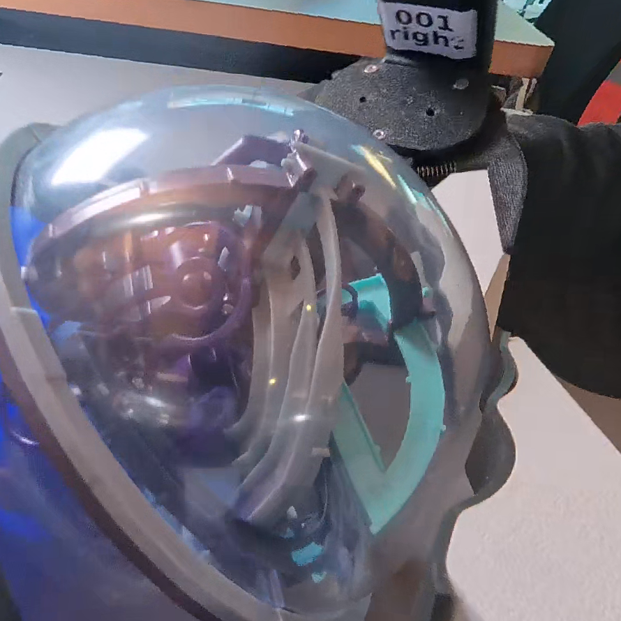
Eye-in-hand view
Depth-wise, which is further back, the spot at pixel (567, 188) or the spot at pixel (303, 61)?

the spot at pixel (303, 61)

Could you tell me how far apart the spot at pixel (430, 362) and the spot at pixel (296, 181) really are? Use centimeters.

5.0 cm

The spot at pixel (596, 618) to the spot at pixel (219, 432), how far? Use centimeters.

6.7 cm

closer one? the spot at pixel (219, 432) / the spot at pixel (596, 618)

the spot at pixel (596, 618)

what is distance of the spot at pixel (296, 181) to the camera
Use centimeters.

12.7 cm

If you stretched a string from the spot at pixel (567, 188) straight to the spot at pixel (303, 61), how long would it be? Use centimeters.

43.7 cm

What distance is the spot at pixel (374, 518) from the camera at? Use centimeters.

11.7 cm

Guess how far the spot at pixel (430, 362) is from the lens. Use centimeters.

13.1 cm

